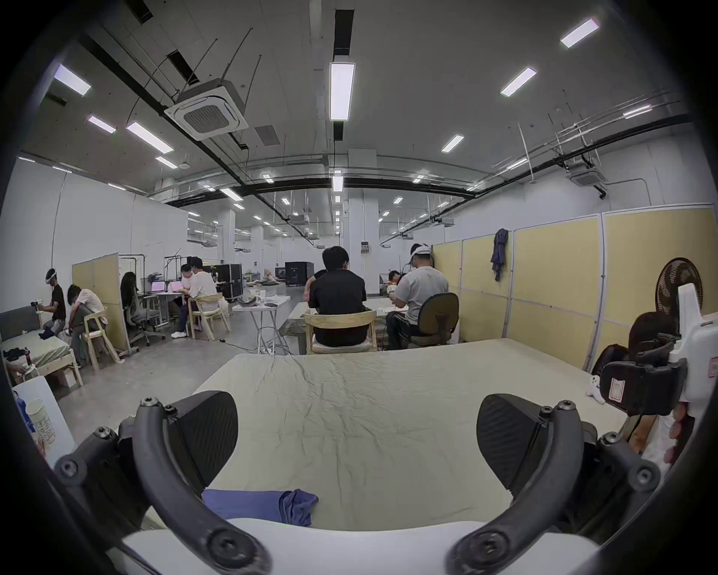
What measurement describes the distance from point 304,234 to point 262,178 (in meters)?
2.578

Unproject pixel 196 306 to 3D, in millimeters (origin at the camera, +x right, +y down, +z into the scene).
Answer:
(-2598, 292, 2763)

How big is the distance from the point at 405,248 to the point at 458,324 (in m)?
5.490

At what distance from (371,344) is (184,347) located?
8.969 ft

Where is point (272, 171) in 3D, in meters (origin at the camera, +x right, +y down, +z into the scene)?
(-2.863, -3.856, 5.948)

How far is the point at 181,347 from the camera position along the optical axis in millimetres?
2284

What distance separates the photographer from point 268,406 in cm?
73.0

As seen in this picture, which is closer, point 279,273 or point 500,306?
point 500,306

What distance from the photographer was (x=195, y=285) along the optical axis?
8.499ft

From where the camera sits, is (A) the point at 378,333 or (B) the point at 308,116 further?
(B) the point at 308,116

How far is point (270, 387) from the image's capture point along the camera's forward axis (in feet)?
2.874

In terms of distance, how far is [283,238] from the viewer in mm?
7667

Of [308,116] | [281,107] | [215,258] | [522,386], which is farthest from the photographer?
[215,258]

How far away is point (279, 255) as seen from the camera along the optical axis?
7.725 meters

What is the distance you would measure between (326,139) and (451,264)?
550.9 cm

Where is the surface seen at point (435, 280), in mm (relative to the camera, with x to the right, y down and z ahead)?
(704, -70, 1881)

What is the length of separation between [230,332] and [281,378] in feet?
9.452

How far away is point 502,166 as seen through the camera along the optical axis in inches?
231.54

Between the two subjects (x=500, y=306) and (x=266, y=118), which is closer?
(x=500, y=306)

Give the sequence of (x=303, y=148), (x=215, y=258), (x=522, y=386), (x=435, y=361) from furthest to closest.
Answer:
1. (x=215, y=258)
2. (x=303, y=148)
3. (x=435, y=361)
4. (x=522, y=386)

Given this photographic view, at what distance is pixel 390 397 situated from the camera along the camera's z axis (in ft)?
2.686

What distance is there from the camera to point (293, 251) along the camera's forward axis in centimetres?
778.8

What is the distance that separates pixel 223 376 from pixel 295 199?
7664mm
